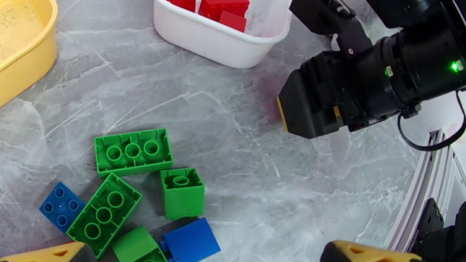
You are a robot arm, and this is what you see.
If one arm comes in from the left edge of the photo and another from the right, which arm is farther from the blue square brick near column 62, row 206, right or left?
right

Because of the blue square brick near column 62, row 206, which side of the frame is the risky lane, right or left?
left

